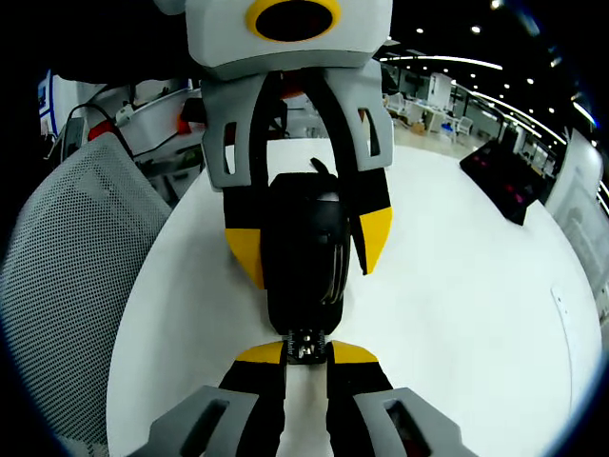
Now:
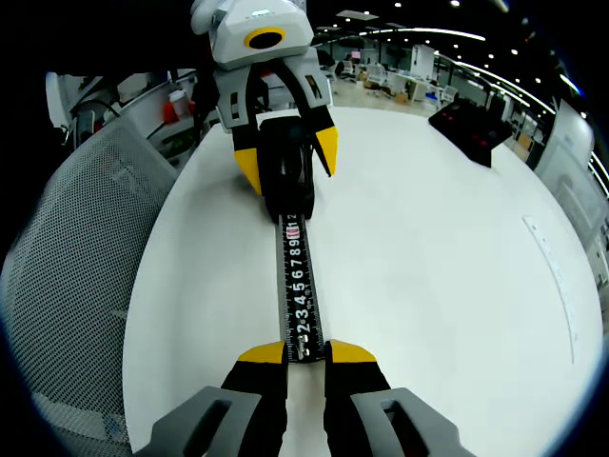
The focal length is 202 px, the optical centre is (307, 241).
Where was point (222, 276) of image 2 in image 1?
hidden
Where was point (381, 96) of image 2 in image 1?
[398, 125]
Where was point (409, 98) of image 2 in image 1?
[426, 129]
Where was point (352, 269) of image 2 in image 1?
hidden
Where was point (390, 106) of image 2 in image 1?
[408, 136]
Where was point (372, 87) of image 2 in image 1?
[389, 115]
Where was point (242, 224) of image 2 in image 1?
[238, 317]
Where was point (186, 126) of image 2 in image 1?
[199, 140]
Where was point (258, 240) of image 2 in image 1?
hidden
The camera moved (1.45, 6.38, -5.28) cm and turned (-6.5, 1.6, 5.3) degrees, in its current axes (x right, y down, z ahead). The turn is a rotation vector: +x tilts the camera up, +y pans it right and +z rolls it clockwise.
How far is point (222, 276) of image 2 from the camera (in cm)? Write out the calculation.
In image 1: hidden, so can't triangulate
Estimated depth ≈ 16.0 cm
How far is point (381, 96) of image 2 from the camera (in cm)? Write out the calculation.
In image 1: (398, 125)
Lens distortion: too large to triangulate
Estimated depth ≈ 302.5 cm
